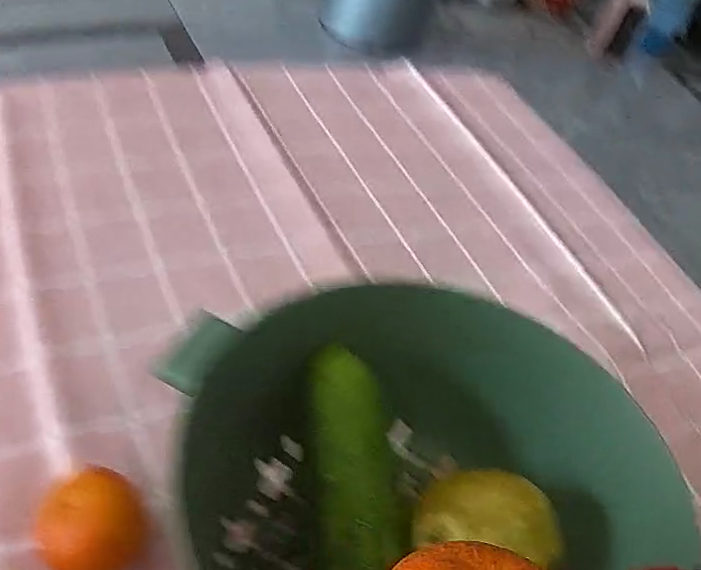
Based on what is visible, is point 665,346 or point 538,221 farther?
point 538,221

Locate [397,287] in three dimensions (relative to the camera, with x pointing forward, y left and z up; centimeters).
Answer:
(29.2, -1.8, -0.1)

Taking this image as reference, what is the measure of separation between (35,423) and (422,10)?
1.446 meters

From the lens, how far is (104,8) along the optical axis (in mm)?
1448

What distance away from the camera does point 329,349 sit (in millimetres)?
286

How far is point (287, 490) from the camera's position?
29.9 centimetres

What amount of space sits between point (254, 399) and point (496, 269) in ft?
0.765

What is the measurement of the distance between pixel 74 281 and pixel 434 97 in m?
0.344

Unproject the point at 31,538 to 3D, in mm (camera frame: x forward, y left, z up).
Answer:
(259, 128, -90)

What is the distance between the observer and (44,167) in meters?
0.417

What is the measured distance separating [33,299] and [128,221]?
77 millimetres

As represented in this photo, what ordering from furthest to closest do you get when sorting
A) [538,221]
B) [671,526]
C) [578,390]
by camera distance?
[538,221]
[578,390]
[671,526]

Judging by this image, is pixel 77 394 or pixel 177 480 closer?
pixel 177 480

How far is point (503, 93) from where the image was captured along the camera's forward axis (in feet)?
2.144

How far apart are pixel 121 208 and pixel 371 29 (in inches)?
49.90

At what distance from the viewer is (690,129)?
73.82 inches

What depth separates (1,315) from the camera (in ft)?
1.090

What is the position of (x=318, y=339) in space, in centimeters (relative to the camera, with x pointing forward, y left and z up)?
(28.2, 1.2, -2.0)

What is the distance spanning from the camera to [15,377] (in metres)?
0.310

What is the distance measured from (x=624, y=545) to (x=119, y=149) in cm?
36.3

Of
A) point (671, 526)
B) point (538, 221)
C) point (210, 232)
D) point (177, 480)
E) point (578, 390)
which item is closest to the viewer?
point (177, 480)

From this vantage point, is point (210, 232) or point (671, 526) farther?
point (210, 232)

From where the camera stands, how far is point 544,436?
1.021ft
